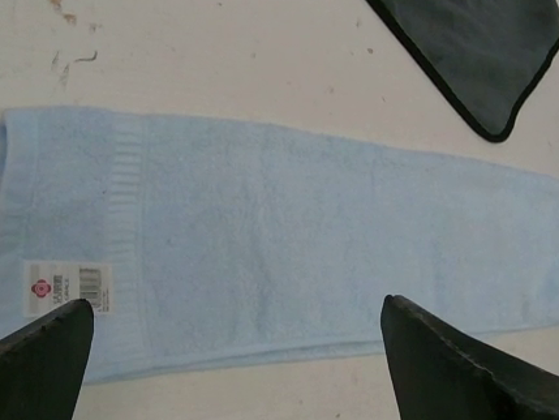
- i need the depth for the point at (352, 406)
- ~366 millimetres.
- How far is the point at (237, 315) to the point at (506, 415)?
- ~267 millimetres.
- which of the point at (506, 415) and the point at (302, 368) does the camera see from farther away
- The point at (302, 368).
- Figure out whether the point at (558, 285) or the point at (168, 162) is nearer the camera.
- The point at (168, 162).
